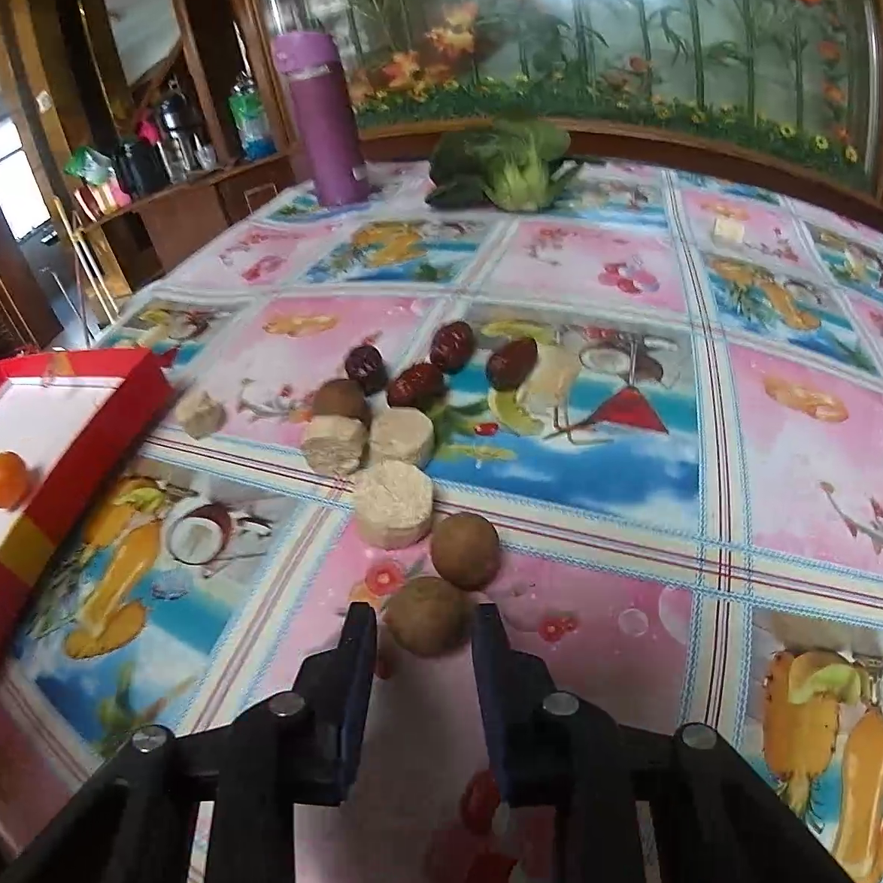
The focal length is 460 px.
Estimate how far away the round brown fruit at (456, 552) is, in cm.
13.8
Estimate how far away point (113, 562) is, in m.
0.171
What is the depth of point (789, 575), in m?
0.124
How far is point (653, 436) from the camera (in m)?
0.171
